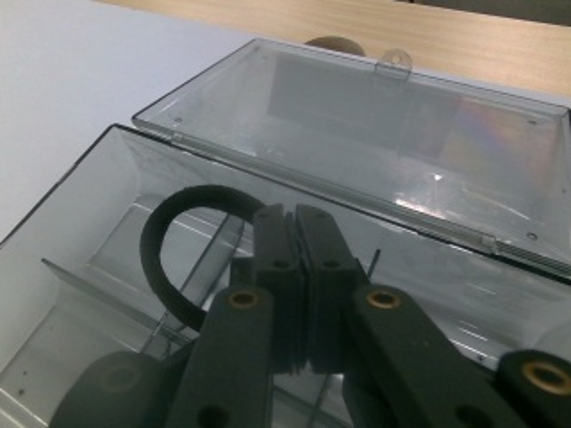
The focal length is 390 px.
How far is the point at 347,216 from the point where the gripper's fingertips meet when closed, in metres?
0.039

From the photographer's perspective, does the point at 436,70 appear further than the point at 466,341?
Yes

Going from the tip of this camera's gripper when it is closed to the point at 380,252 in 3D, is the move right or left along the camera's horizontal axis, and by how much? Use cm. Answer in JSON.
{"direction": "right", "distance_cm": 3.6}

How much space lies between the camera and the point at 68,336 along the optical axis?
15.4 centimetres

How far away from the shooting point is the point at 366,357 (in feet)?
0.213

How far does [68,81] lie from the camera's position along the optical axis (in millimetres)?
246

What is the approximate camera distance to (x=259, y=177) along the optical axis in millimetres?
151

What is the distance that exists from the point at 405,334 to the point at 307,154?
0.148m

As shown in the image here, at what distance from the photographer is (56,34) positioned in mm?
276

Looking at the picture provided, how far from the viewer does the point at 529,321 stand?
14.0cm

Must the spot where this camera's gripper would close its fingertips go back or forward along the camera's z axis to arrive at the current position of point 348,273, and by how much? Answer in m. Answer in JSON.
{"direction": "back", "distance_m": 0.035}

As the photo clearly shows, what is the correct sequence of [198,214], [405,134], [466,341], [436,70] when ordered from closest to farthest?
[466,341] → [198,214] → [405,134] → [436,70]

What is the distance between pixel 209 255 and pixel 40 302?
0.242ft

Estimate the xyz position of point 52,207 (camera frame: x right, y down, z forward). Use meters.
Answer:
(-0.091, -0.002, 0.144)

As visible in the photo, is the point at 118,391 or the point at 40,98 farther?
the point at 40,98

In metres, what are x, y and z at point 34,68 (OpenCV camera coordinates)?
(-0.175, -0.102, 0.256)

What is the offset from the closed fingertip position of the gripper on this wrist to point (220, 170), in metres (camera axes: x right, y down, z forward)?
(-0.026, -0.024, 0.043)

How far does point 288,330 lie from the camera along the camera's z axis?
0.259 ft

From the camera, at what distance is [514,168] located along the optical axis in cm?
19.0

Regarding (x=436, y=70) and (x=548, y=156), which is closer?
(x=548, y=156)

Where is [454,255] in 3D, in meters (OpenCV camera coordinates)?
(0.056, 0.014, 0.134)

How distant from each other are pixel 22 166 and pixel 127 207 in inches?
3.08

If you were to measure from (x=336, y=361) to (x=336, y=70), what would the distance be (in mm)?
196

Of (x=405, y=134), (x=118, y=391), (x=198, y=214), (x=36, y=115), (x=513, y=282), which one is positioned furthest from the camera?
(x=36, y=115)

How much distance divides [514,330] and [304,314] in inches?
4.16

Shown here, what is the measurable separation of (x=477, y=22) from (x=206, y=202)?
263 mm

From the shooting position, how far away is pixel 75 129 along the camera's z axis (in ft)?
0.727
